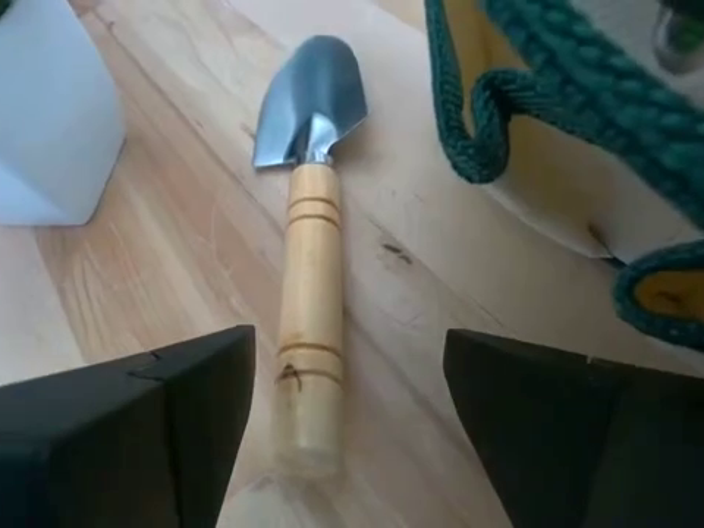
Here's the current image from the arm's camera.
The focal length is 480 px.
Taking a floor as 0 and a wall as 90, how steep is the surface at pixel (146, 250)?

0 deg

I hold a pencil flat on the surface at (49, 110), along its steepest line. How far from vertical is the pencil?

10 deg

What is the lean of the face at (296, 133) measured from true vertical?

70 deg

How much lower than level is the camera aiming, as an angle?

60 deg

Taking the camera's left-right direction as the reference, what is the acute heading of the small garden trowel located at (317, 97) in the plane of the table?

87 deg

